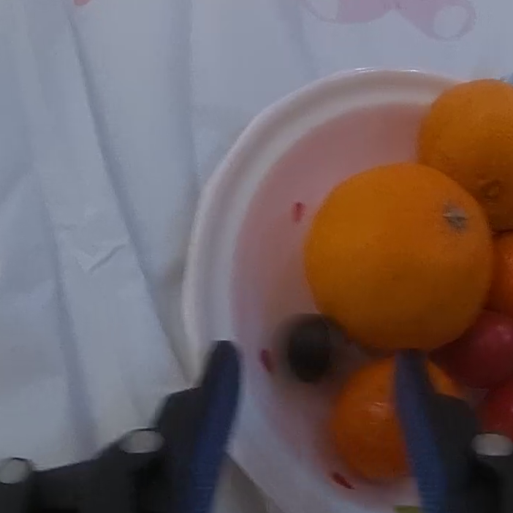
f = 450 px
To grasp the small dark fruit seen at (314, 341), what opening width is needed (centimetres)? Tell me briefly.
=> The real width of the small dark fruit seen at (314, 341) is roughly 2.0 cm.
